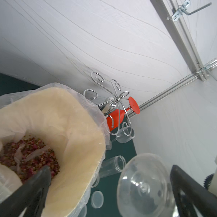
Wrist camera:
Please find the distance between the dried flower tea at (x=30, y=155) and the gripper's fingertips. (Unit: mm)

Looks like 401 millimetres.

